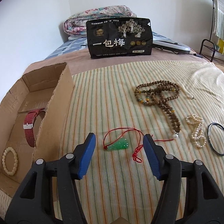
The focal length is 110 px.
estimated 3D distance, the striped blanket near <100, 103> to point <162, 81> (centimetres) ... 14.4
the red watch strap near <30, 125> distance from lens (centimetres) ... 10.6
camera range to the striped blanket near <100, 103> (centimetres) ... 19.5
